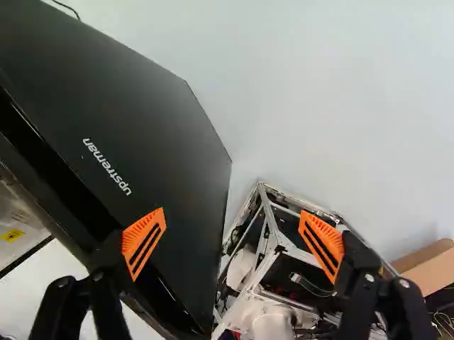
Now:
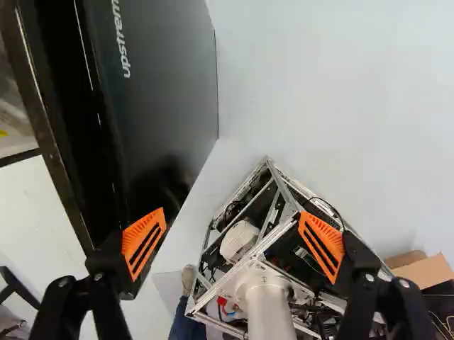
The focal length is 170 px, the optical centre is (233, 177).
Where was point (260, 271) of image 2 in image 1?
[260, 302]
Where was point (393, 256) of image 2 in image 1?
[418, 250]
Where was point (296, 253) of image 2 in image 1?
[291, 279]
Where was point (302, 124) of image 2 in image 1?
[286, 141]
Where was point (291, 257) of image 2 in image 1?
[288, 282]
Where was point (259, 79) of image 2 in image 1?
[235, 111]
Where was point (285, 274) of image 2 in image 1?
[285, 301]
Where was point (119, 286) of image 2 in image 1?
on the gripper
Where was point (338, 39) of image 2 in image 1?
[300, 58]
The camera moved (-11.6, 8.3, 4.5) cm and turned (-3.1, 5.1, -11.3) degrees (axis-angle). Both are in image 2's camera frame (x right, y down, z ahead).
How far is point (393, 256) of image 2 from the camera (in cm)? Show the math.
In image 1: (418, 250)
Lens distortion: too large to triangulate
Depth by eye ≈ 119.1 cm
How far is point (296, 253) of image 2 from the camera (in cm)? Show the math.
In image 1: (291, 279)
Lens distortion: small
Corrected for the turn = (291, 279) rotated by (3.1, -5.1, 11.3) degrees = (254, 272)
Shift in x = 254 − 296 = -42 px
Pixels from centre = 254 − 233 = 21 px
Depth = (focal length × move right − pixels from centre × move ahead) / shift = (170 × (-11.6) − 21 × 4.5) / (-42) = (-1972 − 94.5) / (-42) = -2066.5 / (-42) = 49.2 cm
